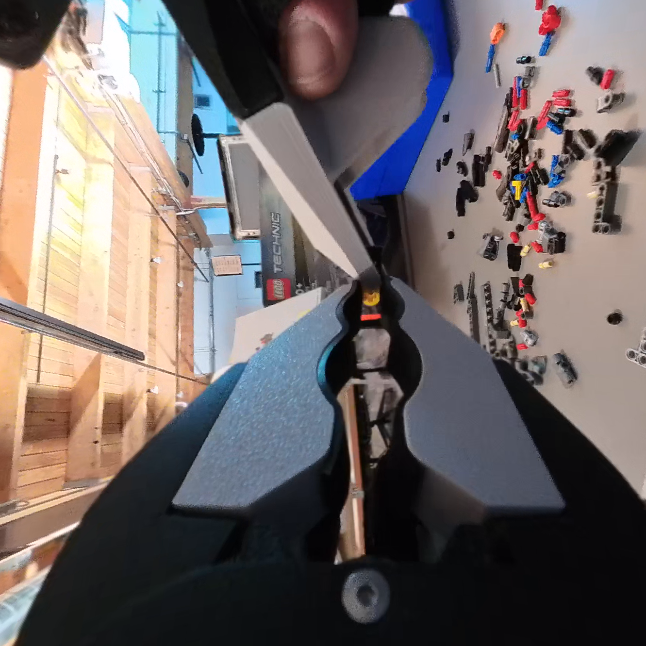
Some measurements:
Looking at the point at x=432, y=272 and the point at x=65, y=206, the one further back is the point at x=65, y=206.
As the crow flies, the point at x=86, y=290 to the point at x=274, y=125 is 551 centimetres.
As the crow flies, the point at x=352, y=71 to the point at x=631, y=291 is 21 centimetres.
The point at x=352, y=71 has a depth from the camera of 11 centimetres.
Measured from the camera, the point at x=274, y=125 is 11 centimetres away.
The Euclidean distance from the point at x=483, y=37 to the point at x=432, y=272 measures 29 centimetres.
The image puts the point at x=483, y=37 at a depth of 38 centimetres.
